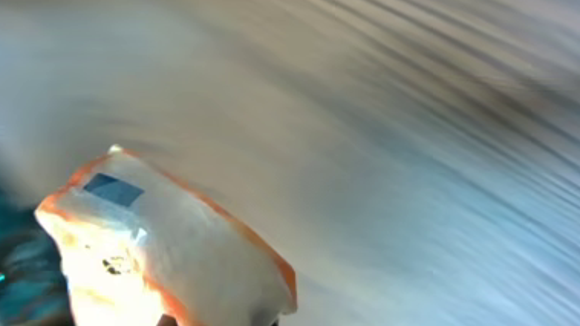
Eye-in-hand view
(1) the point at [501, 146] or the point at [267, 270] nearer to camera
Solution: The point at [267, 270]
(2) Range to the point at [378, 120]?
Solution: 6.1 inches
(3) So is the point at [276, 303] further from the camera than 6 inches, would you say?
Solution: Nope
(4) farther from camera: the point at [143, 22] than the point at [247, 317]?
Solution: Yep
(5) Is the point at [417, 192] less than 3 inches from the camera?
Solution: Nope
